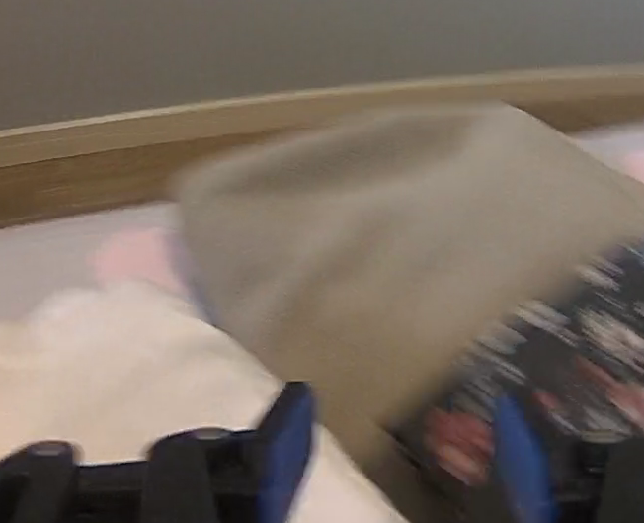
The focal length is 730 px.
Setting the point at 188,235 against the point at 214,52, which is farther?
the point at 214,52

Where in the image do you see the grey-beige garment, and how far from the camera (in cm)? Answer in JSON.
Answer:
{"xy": [381, 232], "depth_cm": 40.4}

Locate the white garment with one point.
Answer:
(26, 400)

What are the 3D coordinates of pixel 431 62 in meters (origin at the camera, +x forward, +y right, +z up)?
(1.475, 0.217, 0.403)

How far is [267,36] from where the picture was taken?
1321 millimetres

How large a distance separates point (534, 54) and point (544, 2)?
0.421 feet

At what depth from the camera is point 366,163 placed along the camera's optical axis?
437 millimetres

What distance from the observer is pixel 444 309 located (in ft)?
1.18

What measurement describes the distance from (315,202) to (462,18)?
112.9 centimetres

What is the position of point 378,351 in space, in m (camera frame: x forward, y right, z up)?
(0.352, 0.026, -0.042)

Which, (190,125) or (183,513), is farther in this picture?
(190,125)

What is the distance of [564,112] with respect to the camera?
64.60 inches

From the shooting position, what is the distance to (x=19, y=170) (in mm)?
1305

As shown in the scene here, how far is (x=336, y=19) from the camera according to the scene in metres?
1.34

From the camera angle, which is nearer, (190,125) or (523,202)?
(523,202)

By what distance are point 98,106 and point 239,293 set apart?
3.374 ft

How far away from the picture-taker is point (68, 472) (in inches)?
3.42

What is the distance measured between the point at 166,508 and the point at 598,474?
53 millimetres

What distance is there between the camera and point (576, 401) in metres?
0.28
